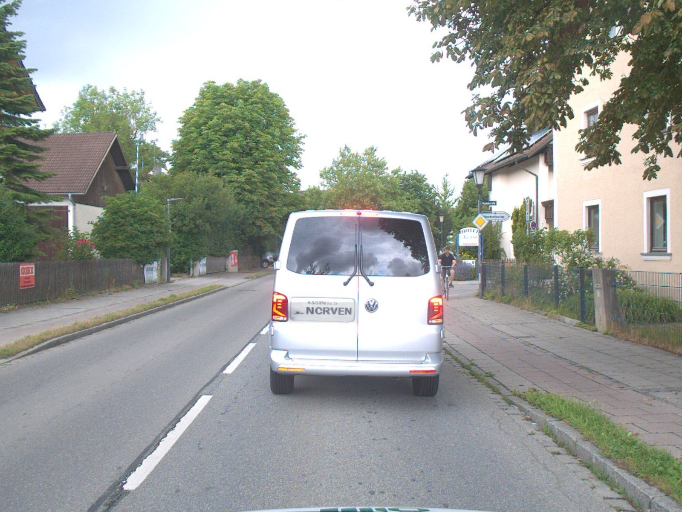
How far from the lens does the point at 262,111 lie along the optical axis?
5494cm

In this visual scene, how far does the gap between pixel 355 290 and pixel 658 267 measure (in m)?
13.2

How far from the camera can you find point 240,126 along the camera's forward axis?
5227 cm

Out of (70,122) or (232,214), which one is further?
(70,122)

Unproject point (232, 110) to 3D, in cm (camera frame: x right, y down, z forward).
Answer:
(-845, -1073, 5318)

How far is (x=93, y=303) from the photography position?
63.0 ft

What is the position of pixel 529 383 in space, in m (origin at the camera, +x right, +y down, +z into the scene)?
(2.25, 1.45, 8.25)

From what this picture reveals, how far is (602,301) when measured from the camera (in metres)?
12.9

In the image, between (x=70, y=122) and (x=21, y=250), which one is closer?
(x=21, y=250)

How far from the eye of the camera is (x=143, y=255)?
27085 millimetres

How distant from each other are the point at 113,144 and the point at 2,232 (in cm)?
3034

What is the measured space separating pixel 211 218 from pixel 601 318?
1169 inches

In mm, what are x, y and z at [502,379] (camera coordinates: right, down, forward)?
(1991, 1453, 8496)

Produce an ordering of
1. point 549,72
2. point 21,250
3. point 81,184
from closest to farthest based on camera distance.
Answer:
point 549,72, point 21,250, point 81,184

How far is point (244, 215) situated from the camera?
50.5 metres

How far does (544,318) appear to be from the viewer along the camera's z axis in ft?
51.1

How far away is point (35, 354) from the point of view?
414 inches

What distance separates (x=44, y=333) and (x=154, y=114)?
43.6 meters

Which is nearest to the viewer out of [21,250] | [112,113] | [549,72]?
[549,72]

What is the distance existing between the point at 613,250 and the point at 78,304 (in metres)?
15.2

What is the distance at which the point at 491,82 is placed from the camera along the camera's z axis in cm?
811

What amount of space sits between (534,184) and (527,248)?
2299cm
